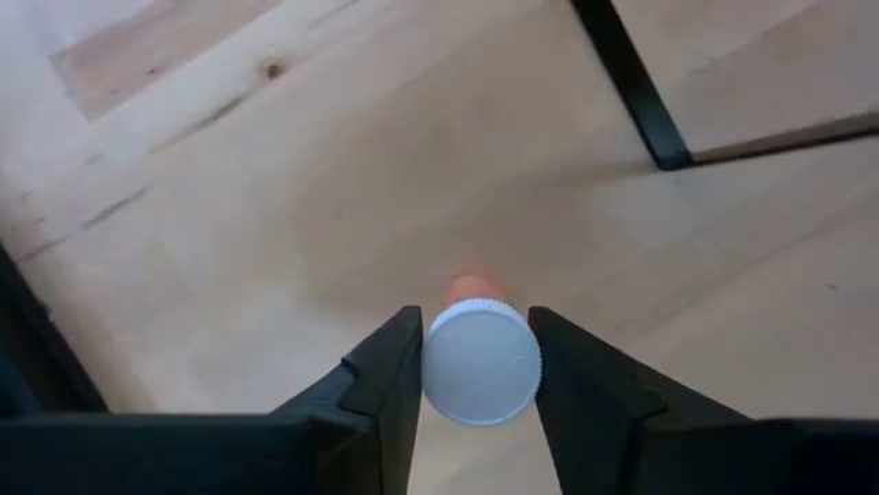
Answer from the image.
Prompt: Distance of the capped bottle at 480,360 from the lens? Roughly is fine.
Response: 4 inches or so.

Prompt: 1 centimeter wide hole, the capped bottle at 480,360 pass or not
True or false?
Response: False.

